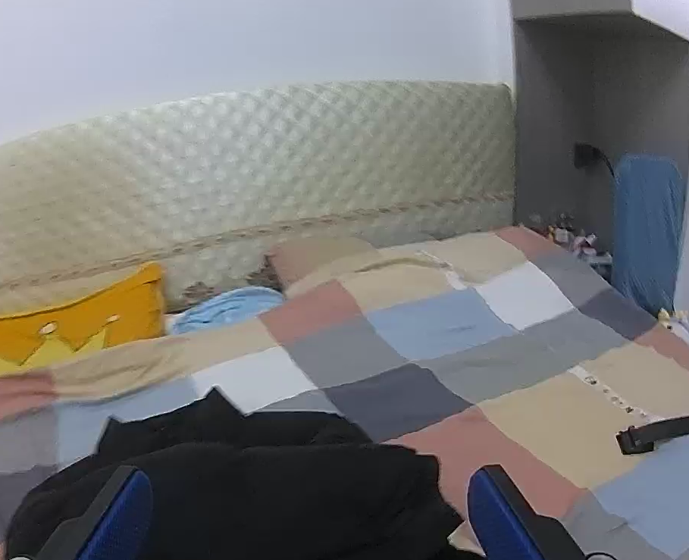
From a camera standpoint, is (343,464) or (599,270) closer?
(343,464)

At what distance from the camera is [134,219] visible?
1054mm

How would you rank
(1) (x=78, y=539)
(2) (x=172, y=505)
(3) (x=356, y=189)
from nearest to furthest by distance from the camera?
1. (1) (x=78, y=539)
2. (2) (x=172, y=505)
3. (3) (x=356, y=189)

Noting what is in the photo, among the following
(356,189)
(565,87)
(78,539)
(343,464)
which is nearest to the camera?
(78,539)

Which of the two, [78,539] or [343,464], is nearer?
[78,539]

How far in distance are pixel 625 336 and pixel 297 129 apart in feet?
2.957

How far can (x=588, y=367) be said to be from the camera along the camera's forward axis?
2.559 ft

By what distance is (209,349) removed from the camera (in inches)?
34.43

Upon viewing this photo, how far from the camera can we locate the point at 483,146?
130.0cm

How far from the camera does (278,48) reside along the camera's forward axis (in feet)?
3.724

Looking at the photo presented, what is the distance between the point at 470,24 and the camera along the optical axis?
128.9 centimetres

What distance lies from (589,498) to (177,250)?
1.022 m

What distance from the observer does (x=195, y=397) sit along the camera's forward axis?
2.456ft

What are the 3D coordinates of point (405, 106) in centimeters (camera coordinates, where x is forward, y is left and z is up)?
(119.3, -16.6, 47.1)

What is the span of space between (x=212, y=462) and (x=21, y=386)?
0.599 meters

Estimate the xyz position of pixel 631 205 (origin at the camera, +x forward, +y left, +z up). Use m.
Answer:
(1.020, -0.731, 0.211)

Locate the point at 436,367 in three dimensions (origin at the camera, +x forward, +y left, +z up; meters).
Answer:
(0.804, -0.163, -0.151)

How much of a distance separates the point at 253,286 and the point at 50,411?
0.581m

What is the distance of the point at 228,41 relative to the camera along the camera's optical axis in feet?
3.560

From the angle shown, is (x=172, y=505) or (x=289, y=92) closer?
(x=172, y=505)

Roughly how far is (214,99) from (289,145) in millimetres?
221

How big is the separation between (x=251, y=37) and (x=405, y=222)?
658 millimetres

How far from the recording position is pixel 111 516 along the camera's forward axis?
0.081 meters
